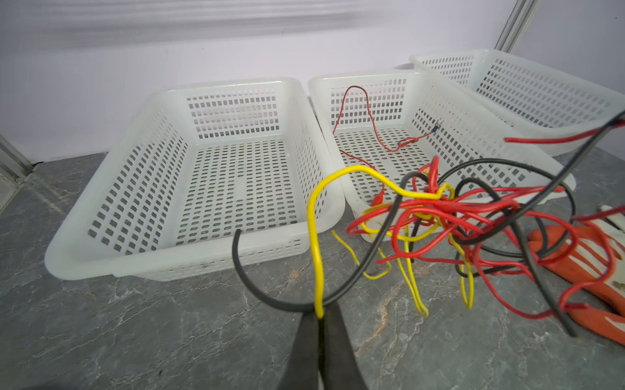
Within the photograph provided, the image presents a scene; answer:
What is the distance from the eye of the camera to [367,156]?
430mm

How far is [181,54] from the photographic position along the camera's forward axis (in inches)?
16.57

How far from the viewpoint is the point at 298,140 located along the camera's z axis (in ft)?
1.257

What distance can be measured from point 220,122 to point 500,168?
1.586ft

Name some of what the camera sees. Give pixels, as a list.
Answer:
- yellow cable (316, 257)

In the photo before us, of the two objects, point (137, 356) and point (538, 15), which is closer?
point (137, 356)

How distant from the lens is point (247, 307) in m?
0.254

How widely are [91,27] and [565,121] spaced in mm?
897

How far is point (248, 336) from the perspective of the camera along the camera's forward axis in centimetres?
23.6

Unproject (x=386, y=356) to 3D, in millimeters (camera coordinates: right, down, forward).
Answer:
(72, 158, 225)

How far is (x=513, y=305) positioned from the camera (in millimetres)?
258

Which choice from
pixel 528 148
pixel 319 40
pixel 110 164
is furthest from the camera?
pixel 319 40

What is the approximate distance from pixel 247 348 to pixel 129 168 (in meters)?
0.252

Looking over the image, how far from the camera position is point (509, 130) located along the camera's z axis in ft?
1.008

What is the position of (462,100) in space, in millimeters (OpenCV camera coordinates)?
(249, -147, 377)

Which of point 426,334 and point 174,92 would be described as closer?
point 426,334

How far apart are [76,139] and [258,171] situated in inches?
15.49

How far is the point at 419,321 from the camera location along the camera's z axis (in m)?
0.246
